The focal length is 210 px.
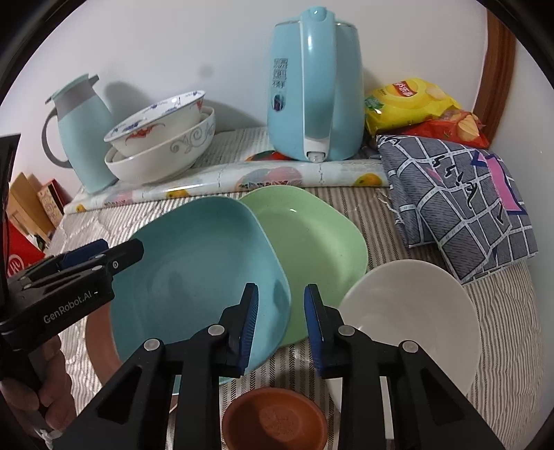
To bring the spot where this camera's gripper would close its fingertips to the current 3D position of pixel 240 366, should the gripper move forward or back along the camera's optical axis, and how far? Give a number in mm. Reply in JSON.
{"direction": "back", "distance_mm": 69}

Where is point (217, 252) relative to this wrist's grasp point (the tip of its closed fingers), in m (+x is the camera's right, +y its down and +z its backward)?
(-0.051, -0.024, -0.032)

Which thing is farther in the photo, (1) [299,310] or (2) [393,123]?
(2) [393,123]

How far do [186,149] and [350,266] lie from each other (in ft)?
0.775

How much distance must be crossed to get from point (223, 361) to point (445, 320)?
16.1cm

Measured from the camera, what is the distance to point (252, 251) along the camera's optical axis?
0.149m

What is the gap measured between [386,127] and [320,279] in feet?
0.829

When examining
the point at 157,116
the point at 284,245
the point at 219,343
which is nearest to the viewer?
the point at 219,343

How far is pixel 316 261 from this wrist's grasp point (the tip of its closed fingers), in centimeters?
7.9

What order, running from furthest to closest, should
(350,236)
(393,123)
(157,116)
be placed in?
(157,116) → (393,123) → (350,236)

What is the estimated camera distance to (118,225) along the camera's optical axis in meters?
0.250

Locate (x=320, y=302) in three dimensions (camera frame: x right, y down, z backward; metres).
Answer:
(0.018, 0.031, -0.096)

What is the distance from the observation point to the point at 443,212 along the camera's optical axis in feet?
0.507

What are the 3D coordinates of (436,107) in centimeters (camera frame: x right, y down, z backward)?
(24.1, -20.0, -21.9)

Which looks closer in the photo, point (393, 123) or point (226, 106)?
point (393, 123)

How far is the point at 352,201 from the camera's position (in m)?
0.242

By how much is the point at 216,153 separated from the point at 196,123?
0.226ft

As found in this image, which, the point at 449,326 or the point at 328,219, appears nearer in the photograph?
the point at 449,326

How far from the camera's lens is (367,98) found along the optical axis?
0.276m

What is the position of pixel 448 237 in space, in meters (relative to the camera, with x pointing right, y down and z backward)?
(0.150, 0.001, -0.149)

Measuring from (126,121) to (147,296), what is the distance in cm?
33.2

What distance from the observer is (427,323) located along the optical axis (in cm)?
13.5

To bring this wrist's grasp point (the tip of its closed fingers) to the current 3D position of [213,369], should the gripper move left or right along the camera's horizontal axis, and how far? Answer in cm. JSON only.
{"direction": "left", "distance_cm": 2.3}

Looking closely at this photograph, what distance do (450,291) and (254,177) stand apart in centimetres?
22.9

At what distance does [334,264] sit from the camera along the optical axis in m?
0.195

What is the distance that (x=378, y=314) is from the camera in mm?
153

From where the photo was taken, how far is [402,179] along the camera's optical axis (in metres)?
0.192
